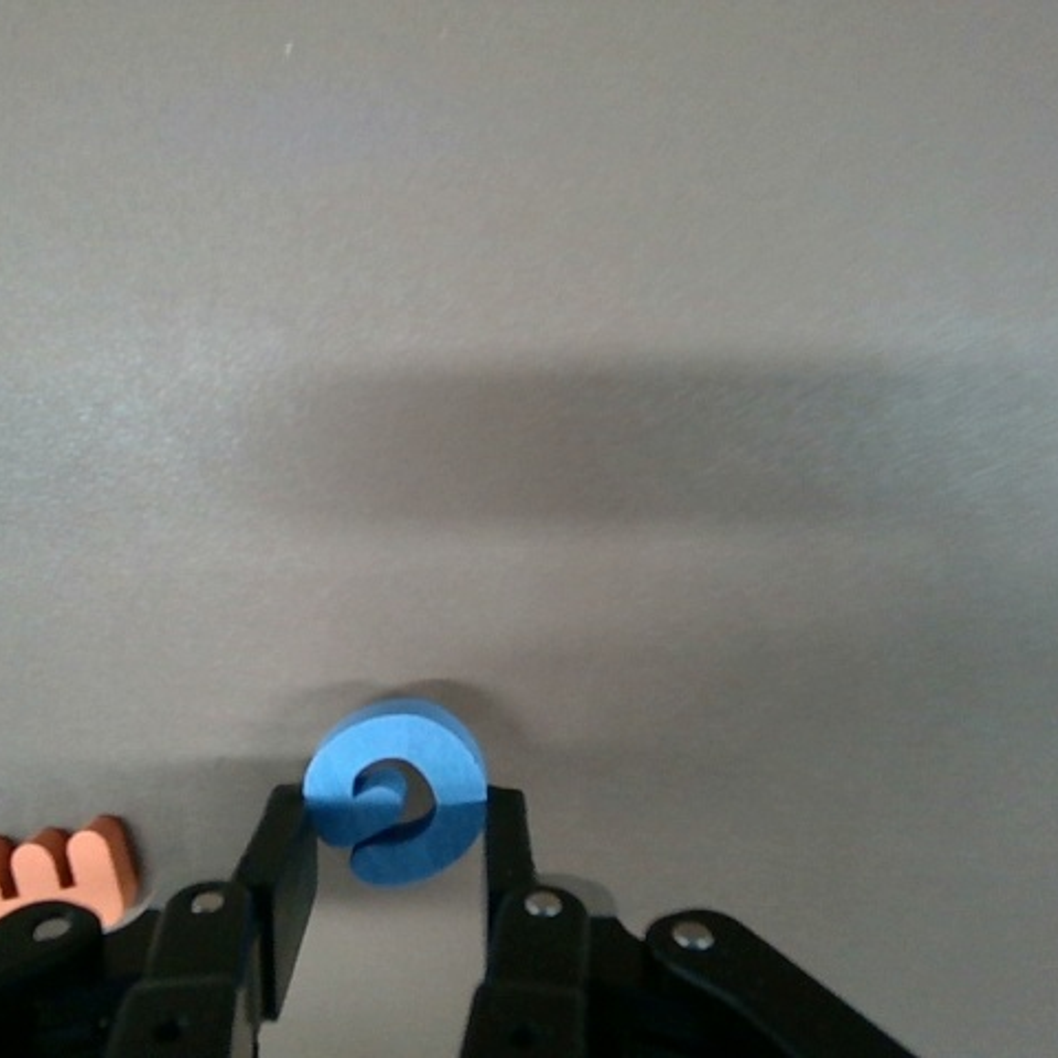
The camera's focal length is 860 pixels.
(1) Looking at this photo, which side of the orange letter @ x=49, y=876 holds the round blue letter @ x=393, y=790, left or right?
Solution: right
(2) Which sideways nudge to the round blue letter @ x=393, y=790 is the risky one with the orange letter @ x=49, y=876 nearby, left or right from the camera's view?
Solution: left
